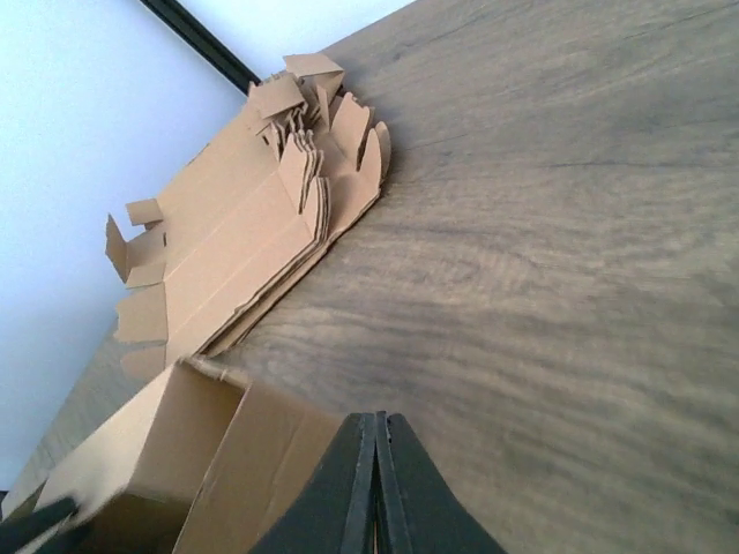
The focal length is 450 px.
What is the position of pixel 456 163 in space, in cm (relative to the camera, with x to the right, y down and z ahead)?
(6.0, -7.6, 30.0)

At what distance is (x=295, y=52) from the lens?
687 millimetres

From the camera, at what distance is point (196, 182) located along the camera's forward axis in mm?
570

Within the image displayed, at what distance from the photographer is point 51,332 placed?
0.636 metres

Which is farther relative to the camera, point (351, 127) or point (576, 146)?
point (351, 127)

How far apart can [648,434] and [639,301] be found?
0.171 ft

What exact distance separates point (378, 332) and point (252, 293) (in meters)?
0.135

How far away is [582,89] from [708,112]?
73 millimetres

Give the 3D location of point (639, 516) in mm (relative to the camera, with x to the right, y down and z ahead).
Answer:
(89, 78, 146)

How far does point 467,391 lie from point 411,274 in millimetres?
88

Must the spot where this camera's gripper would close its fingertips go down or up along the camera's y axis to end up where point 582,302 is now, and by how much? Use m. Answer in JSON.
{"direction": "up", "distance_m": 0.023}

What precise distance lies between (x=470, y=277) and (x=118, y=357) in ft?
1.586

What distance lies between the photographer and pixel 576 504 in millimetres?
159

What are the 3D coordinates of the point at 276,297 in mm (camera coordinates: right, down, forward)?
(-72, 16, 356)

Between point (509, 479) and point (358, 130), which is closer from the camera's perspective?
point (509, 479)

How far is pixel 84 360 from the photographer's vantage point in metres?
0.667

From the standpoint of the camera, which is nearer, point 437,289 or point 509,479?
point 509,479

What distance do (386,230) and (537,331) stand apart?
14.2 centimetres

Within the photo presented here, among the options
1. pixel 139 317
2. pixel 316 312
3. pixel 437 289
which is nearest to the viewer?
pixel 437 289

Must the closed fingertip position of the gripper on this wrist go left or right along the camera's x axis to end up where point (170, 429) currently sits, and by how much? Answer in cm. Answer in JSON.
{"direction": "left", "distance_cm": 7.5}

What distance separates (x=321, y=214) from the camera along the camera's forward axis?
1.124 feet

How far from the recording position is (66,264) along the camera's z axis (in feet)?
2.110

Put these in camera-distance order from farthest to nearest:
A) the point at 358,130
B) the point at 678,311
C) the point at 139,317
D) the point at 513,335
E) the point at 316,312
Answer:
the point at 139,317 → the point at 358,130 → the point at 316,312 → the point at 513,335 → the point at 678,311

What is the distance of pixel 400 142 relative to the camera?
361 mm

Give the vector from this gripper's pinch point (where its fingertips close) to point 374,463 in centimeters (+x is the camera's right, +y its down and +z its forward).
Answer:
(0.0, -0.3, -1.9)

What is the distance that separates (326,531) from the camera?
0.175 ft

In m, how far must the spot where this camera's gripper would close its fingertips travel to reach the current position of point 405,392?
0.142
